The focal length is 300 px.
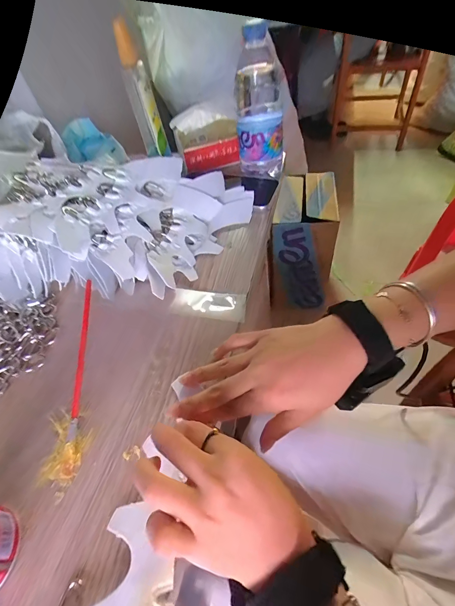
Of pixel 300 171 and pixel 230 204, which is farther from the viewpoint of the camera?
pixel 300 171

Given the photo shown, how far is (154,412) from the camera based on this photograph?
0.280 m

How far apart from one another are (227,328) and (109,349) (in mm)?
123

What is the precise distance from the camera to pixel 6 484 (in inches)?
9.92

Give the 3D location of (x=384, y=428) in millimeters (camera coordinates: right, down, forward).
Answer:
(201, 161, 384)

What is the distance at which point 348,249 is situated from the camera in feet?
3.708

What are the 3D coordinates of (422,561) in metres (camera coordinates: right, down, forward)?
(0.210, 0.279, 0.322)

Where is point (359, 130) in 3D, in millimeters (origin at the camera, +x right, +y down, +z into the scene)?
(503, -657, 1136)

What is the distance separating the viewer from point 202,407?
255mm

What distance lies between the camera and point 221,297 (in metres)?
0.353

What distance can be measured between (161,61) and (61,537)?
1184mm

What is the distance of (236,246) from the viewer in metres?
0.410

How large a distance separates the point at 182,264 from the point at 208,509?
0.281 metres

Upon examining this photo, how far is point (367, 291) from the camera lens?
1.144m

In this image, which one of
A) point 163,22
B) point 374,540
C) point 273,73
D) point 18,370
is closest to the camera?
point 18,370

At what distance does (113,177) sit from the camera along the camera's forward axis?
407mm

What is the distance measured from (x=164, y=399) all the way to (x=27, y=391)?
15.1 cm

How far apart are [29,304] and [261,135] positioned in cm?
39.6

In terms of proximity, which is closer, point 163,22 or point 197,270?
point 197,270

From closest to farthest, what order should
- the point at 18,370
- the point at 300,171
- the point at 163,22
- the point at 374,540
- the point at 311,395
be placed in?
the point at 311,395, the point at 18,370, the point at 374,540, the point at 163,22, the point at 300,171

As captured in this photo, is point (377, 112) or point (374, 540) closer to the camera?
point (374, 540)

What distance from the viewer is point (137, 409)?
28.1 centimetres

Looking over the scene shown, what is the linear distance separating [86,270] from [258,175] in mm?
307
